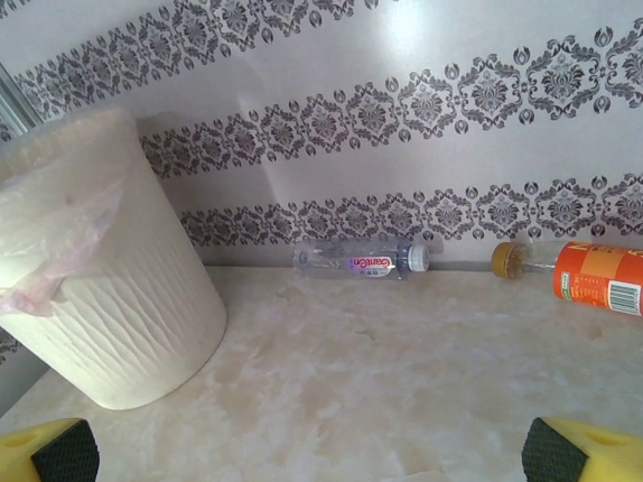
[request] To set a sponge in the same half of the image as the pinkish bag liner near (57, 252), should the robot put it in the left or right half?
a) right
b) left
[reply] b)
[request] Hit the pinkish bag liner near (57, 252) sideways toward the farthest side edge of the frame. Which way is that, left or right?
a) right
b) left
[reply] a)
